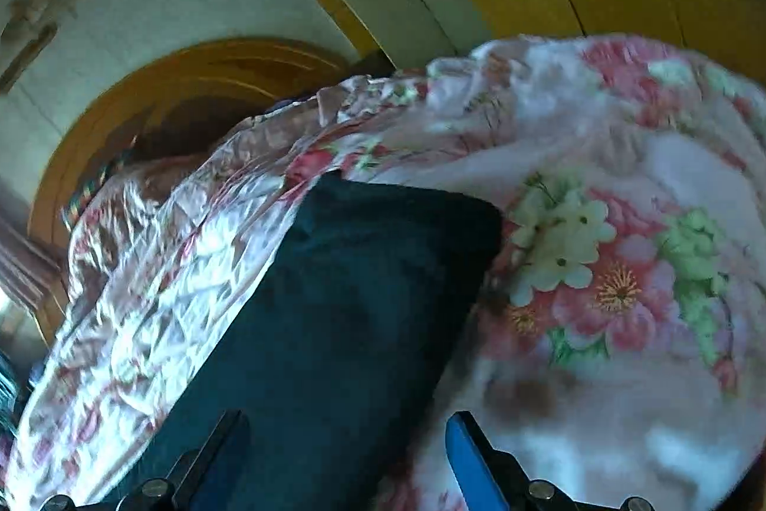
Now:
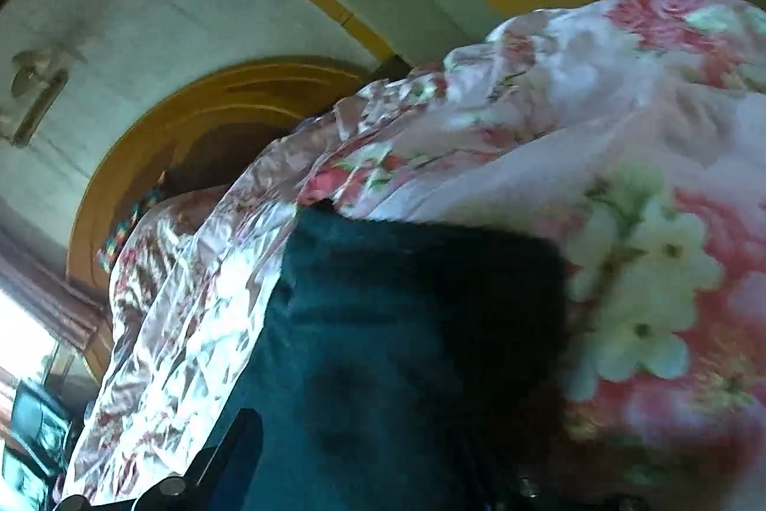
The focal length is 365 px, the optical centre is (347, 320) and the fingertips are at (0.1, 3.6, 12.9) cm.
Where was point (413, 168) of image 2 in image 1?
[398, 158]
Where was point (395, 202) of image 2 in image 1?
[385, 179]
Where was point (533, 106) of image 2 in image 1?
[499, 122]
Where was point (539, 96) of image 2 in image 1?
[505, 114]
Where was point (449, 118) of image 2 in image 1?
[429, 122]
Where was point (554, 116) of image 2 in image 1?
[514, 132]
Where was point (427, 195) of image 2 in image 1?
[411, 177]
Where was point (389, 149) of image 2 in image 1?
[379, 140]
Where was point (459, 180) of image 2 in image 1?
[435, 170]
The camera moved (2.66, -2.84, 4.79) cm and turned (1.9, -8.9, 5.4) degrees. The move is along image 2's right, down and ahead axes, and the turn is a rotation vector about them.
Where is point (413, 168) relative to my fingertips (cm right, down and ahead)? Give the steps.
Same point in image 1: (398, 158)
Lens distortion: small
Without the rotation = (398, 158) rotated by (-1.9, 8.9, -5.4) degrees = (441, 161)
Shift in x = 441 - 413 = 28 px
Pixels from centre = 441 - 347 = 94 px
Depth = (focal length * move right - pixels from centre * move ahead) / shift = (365 * 2.66 - 94 * 4.79) / 28 = (970.9 - 450.26) / 28 = 520.64 / 28 = 18.6 cm
Right of the camera ≈ 3.7 cm
Down from the camera ≈ -8.3 cm
From the fingertips = (right, down, depth) - fingertips = (3.7, -8.3, 18.6) - (0.1, 3.6, 12.9) = (3.6, -11.9, 5.7) cm
Between the fingers? no
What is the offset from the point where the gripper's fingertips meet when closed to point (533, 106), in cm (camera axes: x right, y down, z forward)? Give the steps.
Same point in image 1: (499, 122)
Lens distortion: too large to triangulate
Depth by eye ≈ 18.5 cm
Right of the camera ≈ 12.3 cm
Down from the camera ≈ -14.0 cm
From the fingertips = (right, down, depth) - fingertips = (12.3, -14.0, 18.5) - (0.1, 3.6, 12.9) = (12.2, -17.6, 5.6) cm
Between the fingers? no
